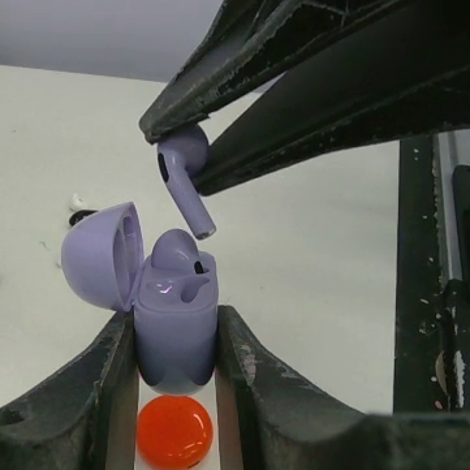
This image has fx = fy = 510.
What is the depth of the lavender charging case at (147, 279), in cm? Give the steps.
True size ≈ 4.6 cm
Endpoints: (94, 213), (213, 362)
Size in the image = √((213 − 94)² + (362 − 213)²) = 191 px
Distance = focal length × true size ÷ size in the image = 510 × 4.6 ÷ 191 = 12.3 cm
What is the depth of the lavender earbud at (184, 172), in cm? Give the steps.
True size ≈ 2.4 cm
Endpoints: (181, 130), (189, 226)
Size in the image = √((189 − 181)² + (226 − 130)²) = 96 px
Distance = focal length × true size ÷ size in the image = 510 × 2.4 ÷ 96 = 12.8 cm
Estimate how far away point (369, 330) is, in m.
0.39
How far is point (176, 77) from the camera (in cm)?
13.0
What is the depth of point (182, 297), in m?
0.12
